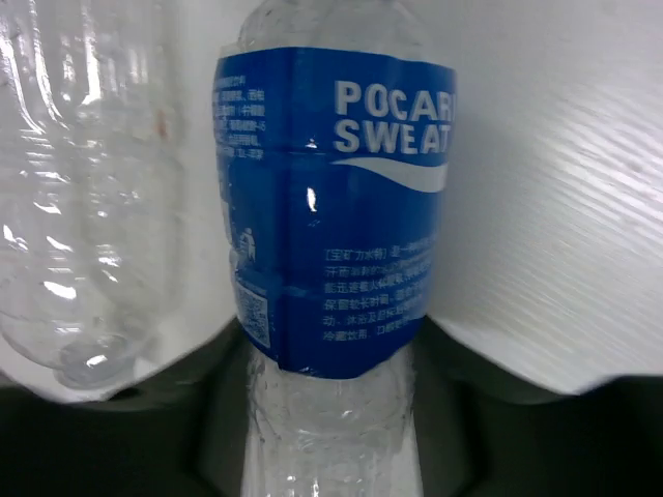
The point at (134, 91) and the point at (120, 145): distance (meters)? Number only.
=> 0.025
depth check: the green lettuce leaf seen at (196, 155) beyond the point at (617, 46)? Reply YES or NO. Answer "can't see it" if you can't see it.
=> can't see it
